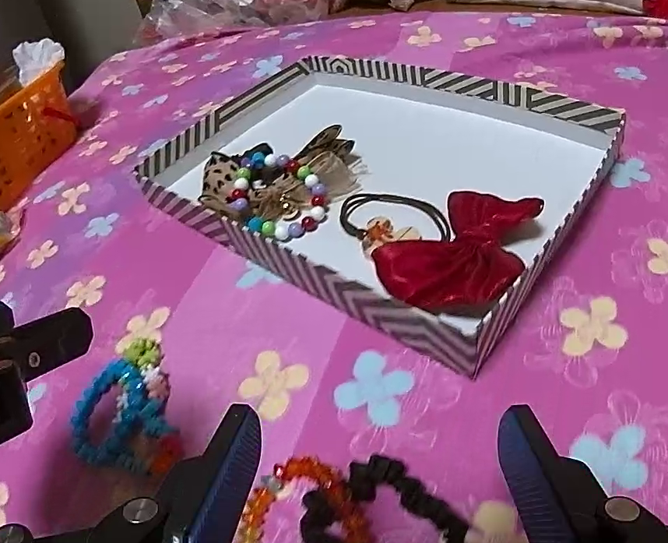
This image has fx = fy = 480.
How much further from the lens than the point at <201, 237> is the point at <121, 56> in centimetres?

~47.2 cm

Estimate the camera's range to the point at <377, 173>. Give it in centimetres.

~34.8 cm

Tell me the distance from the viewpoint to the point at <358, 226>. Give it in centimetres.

~31.1 cm

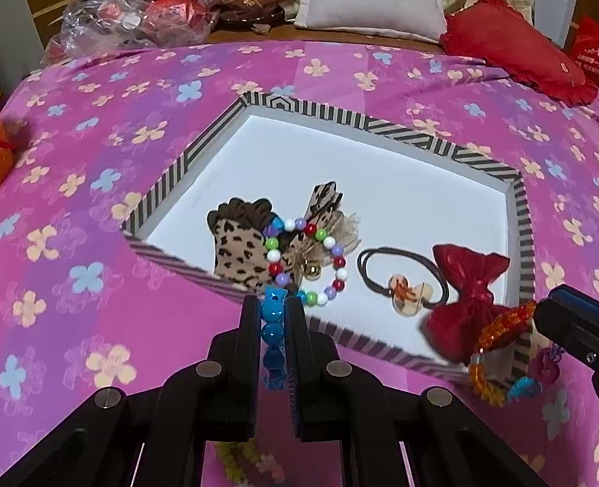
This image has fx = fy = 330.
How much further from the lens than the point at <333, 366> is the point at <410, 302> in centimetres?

~15.6 cm

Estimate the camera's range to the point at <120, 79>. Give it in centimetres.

~47.7 cm

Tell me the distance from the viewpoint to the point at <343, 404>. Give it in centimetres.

~7.3 cm

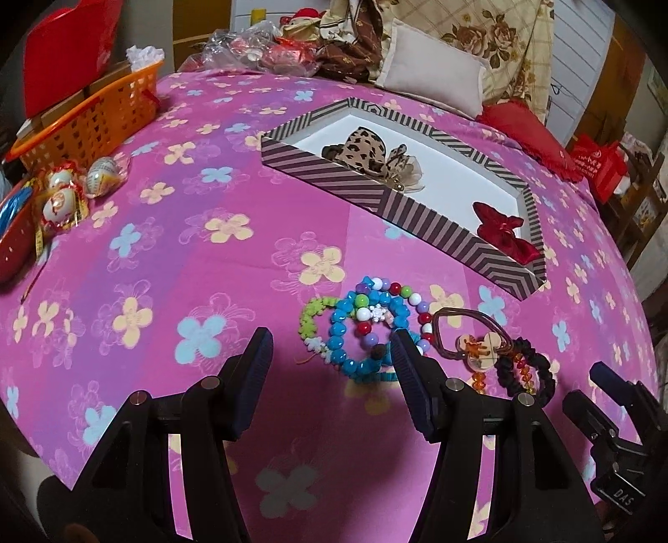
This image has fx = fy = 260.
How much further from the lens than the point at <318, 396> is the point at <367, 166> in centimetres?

~8.2 cm

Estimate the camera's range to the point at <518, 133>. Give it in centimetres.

~55.5 cm

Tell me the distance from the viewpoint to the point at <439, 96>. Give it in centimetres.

~67.1 cm

